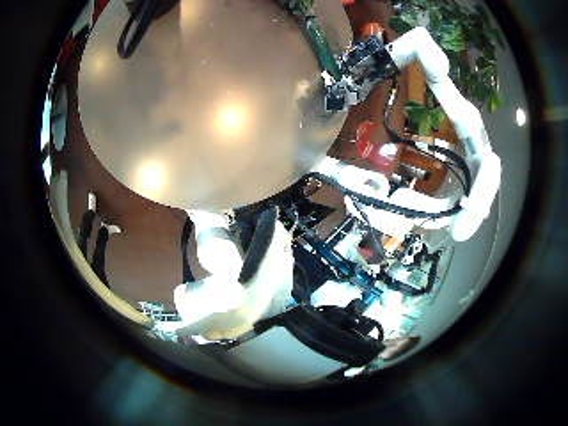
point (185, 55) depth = 19.0 centimetres
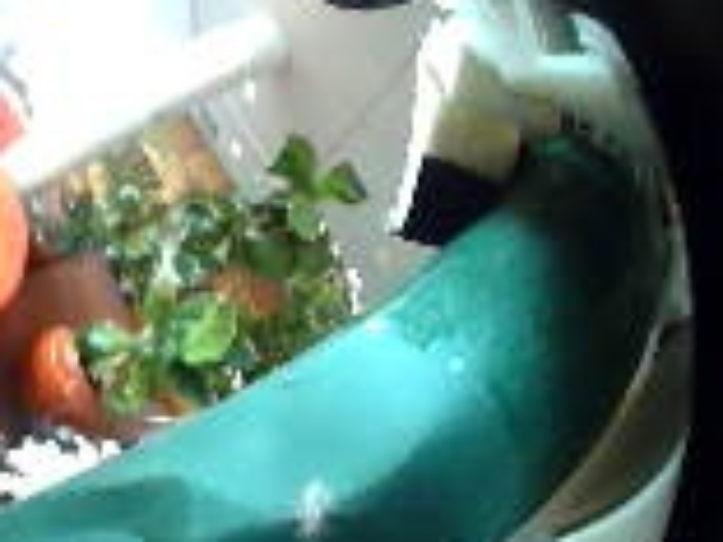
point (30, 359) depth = 124.9 centimetres
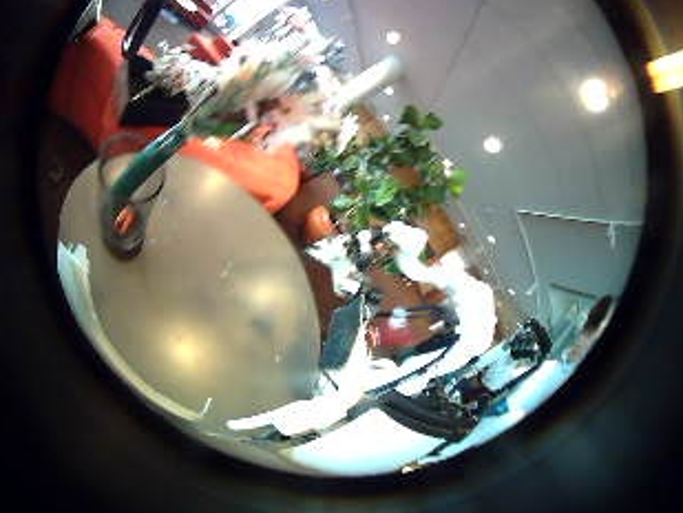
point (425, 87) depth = 170.1 centimetres
